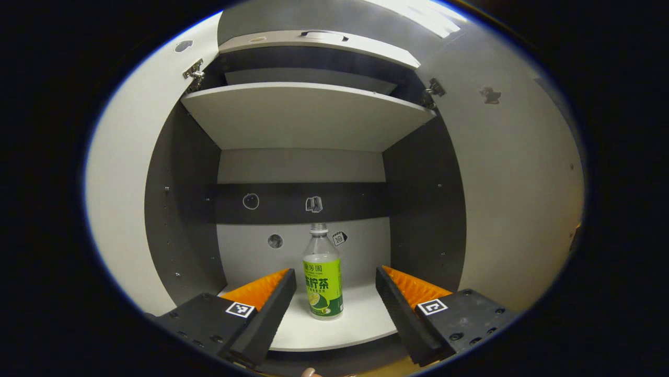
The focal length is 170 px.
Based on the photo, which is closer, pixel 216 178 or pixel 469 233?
pixel 469 233

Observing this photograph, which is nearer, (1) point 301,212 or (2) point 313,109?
(2) point 313,109

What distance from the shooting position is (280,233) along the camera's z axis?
38.2 centimetres

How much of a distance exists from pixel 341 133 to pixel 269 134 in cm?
17.0

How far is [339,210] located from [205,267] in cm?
36.6

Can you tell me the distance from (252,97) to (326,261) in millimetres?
326

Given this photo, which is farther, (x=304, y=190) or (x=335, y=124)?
(x=304, y=190)

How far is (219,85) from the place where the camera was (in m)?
0.254

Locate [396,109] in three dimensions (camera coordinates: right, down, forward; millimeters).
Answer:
(125, -182, 282)

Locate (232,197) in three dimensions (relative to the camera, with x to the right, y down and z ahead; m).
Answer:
(-0.256, 0.020, 0.367)

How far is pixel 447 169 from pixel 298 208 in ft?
1.151

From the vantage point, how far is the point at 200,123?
0.242 metres

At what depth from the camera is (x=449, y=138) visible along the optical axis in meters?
0.258

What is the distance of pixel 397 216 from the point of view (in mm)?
442

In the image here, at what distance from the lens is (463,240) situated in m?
0.224

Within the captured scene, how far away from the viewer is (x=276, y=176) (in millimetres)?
406

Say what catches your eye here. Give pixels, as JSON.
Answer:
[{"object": "doors", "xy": [125, 209]}, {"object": "clear bottle", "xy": [323, 277]}]

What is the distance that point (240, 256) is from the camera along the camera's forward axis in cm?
34.7
